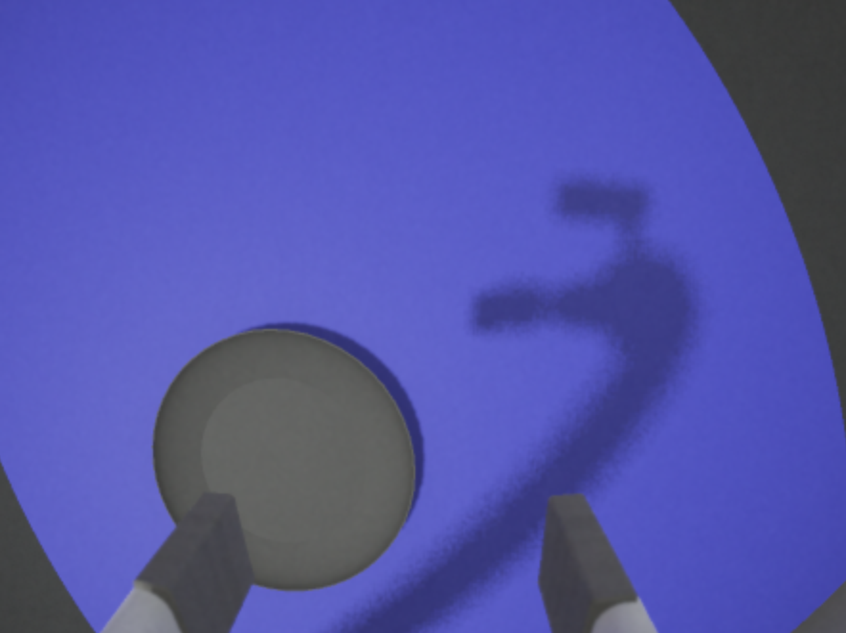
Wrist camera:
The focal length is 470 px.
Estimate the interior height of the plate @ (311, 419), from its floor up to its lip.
1.7 cm

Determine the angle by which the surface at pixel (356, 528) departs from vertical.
70°

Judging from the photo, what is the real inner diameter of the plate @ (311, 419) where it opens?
19.8 cm

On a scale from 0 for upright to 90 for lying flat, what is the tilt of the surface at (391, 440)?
64°

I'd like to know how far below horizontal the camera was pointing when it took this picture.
86°

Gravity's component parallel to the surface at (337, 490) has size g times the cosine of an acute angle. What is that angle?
90°

